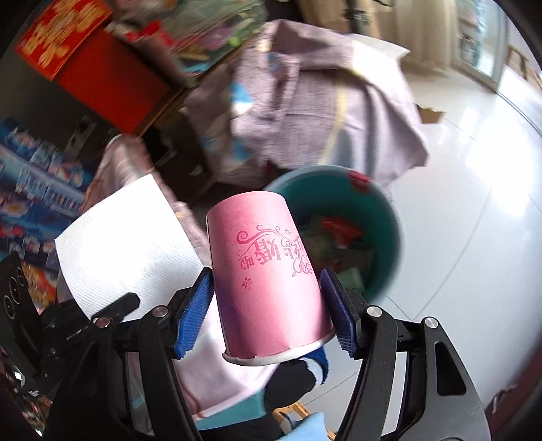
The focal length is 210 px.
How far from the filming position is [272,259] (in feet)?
0.309

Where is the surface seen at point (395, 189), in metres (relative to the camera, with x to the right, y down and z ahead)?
(0.455, -0.106, 0.638)

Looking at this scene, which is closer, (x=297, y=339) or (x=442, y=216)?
(x=297, y=339)

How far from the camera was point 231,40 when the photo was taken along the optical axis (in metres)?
0.417

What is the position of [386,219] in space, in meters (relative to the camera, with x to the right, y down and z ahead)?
(0.163, 0.001, 0.254)

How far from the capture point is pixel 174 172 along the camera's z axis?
684 millimetres

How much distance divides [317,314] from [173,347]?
63 millimetres

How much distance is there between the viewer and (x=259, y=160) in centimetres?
31.7

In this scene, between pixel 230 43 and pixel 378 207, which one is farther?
pixel 230 43

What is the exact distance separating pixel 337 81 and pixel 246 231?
33.4cm

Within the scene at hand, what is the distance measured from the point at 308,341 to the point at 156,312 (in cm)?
6.5

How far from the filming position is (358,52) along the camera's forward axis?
26.6cm

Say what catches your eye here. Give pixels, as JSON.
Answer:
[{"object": "white tiled floor", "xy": [474, 210]}]

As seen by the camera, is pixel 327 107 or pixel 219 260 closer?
pixel 219 260

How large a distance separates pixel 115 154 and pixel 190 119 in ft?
0.809

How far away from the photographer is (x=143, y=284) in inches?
6.50

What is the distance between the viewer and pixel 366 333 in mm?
65

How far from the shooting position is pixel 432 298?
0.471m
